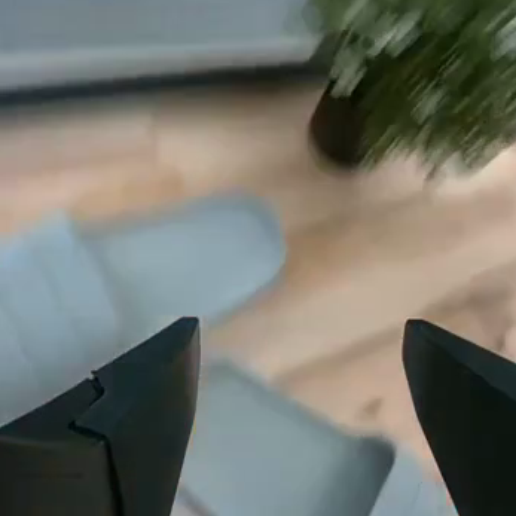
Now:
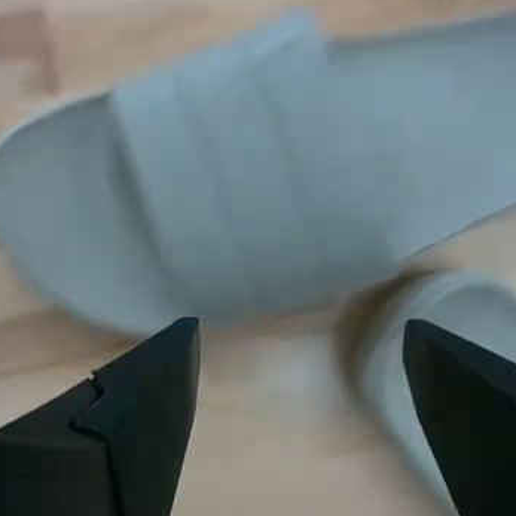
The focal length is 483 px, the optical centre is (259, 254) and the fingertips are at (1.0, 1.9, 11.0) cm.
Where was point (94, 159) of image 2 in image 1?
out of view
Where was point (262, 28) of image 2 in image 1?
[41, 224]
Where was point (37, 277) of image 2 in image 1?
out of view
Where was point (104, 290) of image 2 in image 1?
out of view
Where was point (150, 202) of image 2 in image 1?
out of view
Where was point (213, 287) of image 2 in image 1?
[13, 387]
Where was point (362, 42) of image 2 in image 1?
[114, 223]
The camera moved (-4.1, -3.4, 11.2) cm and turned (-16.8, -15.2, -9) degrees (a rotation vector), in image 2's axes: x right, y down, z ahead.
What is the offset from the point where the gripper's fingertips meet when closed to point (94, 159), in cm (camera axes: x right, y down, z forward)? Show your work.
Match in image 1: out of view, so can't triangulate
Depth ≈ 18.6 cm
Right of the camera = (x - centre x) · depth / focal length = (94 - 259) · 18.6 / 483 = -6.4 cm
Down from the camera = (y - centre y) · depth / focal length = (159 - 254) · 18.6 / 483 = -3.7 cm
Offset = (right, down, depth) - fingertips = (-6.4, -3.7, 18.6) - (1.0, 1.9, 11.0) = (-7.4, -5.6, 7.6) cm
Would the fingertips close on that exact spot? no
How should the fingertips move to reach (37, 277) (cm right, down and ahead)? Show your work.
Match in image 1: out of view, so can't triangulate
Depth ≈ 18.3 cm
Right of the camera = (x - centre x) · depth / focal length = (37 - 259) · 18.3 / 483 = -8.4 cm
Down from the camera = (y - centre y) · depth / focal length = (277 - 254) · 18.3 / 483 = 0.9 cm
Offset = (right, down, depth) - fingertips = (-8.4, 0.9, 18.3) - (1.0, 1.9, 11.0) = (-9.4, -1.0, 7.3) cm
Would the fingertips close on that exact spot? no
